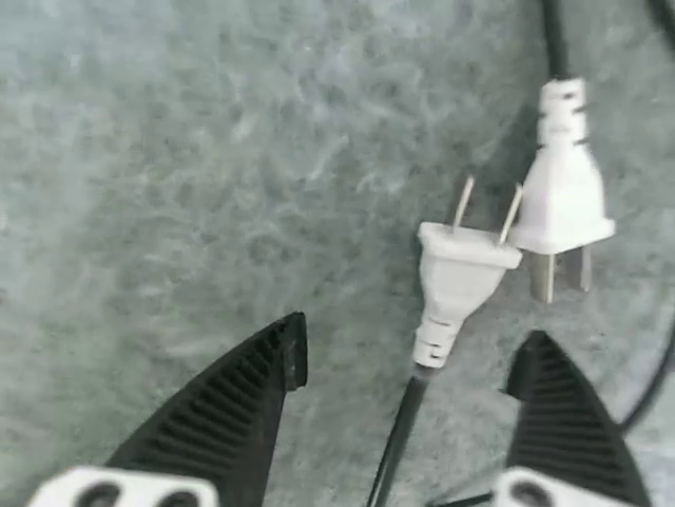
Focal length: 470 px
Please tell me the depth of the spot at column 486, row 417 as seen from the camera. 16.1 centimeters
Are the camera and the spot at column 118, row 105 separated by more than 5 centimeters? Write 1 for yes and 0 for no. 1
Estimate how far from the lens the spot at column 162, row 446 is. 8.3 centimeters
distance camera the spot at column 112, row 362 12.8 centimeters
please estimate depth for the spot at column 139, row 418 13.4 centimeters
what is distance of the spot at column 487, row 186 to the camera 13.4 centimeters
